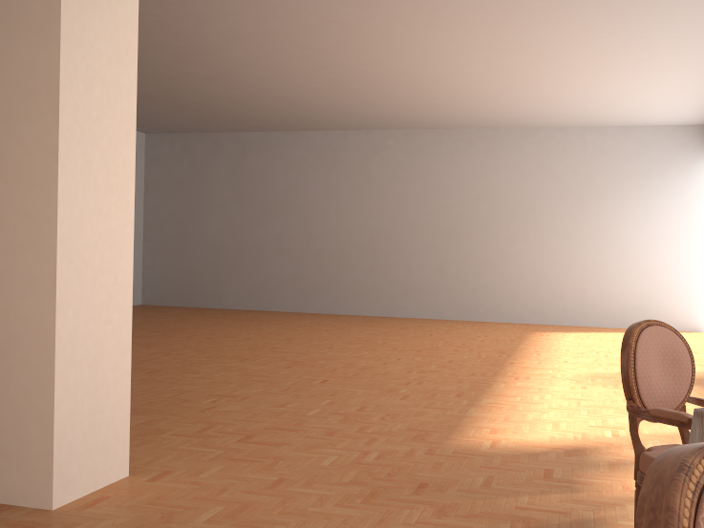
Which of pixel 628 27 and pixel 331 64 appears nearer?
pixel 628 27

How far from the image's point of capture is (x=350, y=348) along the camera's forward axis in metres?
11.2

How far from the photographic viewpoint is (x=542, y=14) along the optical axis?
9795mm

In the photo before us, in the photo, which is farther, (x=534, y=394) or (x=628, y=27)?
(x=628, y=27)

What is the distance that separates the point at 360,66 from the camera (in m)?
12.5

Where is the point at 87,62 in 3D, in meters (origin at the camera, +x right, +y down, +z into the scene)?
(-1.19, -0.91, 3.83)

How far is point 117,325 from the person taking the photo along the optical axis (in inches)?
162

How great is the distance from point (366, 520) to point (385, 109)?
12871 millimetres

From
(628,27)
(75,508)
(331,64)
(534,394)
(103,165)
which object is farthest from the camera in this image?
(331,64)

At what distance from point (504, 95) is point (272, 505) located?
1155 centimetres

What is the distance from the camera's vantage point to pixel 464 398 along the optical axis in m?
7.23

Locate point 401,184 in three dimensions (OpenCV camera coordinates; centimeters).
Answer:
(105, -168, 1817)

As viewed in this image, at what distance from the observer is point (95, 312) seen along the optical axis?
3926 mm

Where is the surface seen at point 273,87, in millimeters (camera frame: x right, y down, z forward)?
(-1303, -2926, 14150)

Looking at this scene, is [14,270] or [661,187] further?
[661,187]

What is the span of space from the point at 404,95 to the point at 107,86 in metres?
10.9

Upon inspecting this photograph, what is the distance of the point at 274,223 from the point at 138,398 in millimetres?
12436

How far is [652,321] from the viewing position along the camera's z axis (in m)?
3.50

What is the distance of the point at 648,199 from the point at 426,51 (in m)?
7.38

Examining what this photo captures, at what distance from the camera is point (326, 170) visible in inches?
733

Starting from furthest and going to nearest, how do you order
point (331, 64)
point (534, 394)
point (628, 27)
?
point (331, 64) → point (628, 27) → point (534, 394)

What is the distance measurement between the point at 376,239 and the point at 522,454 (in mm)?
13280

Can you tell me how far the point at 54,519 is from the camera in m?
3.50
